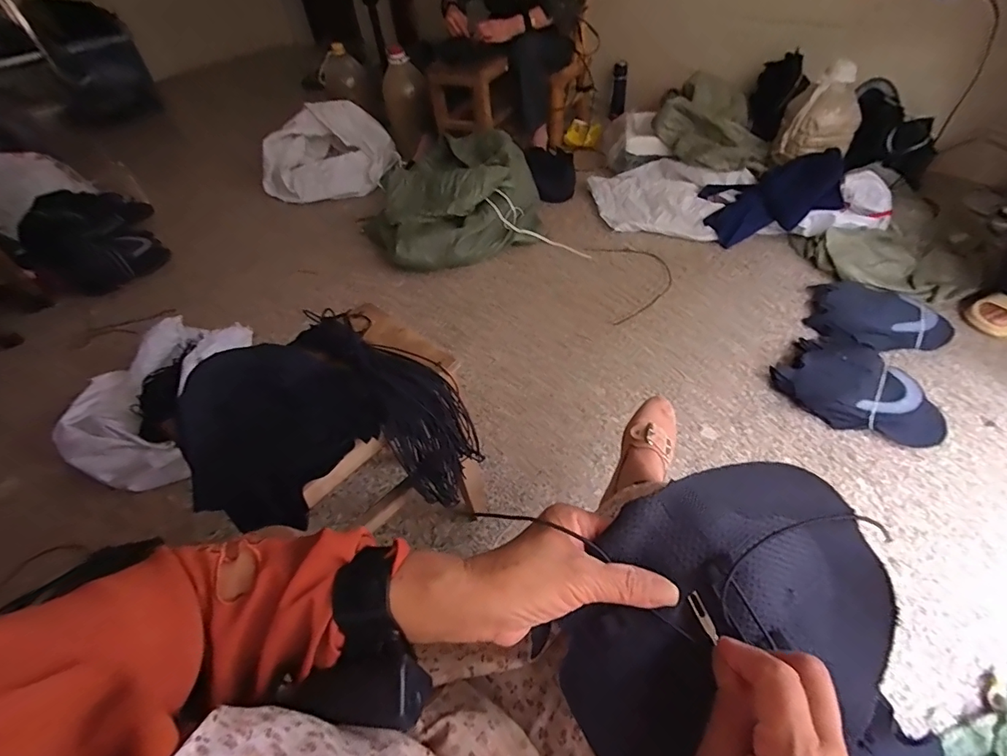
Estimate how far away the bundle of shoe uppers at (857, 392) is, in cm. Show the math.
Opposite edges: (793, 344), (944, 441)
Real span ≈ 38.4 cm
Apparent span = sqrt((944 - 793)^2 + (441 - 344)^2) = 179 px
Focal length ≈ 460 px
Distance from the camera = focal length * real span / apparent span = 460 * 38.4 / 179 = 98.7 cm
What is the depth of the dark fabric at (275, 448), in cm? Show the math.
Opposite edges: (175, 430), (380, 430)
Real span ≈ 25.3 cm
Apparent span = 380 - 175 = 205 px
Distance from the camera = focal length * real span / apparent span = 460 * 25.3 / 205 = 56.8 cm
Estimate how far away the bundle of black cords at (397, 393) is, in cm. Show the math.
Opposite edges: (309, 313), (462, 491)
Real span ≈ 34.8 cm
Apparent span = sqrt((462 - 309)^2 + (491 - 313)^2) = 235 px
Distance from the camera = focal length * real span / apparent span = 460 * 34.8 / 235 = 68.1 cm
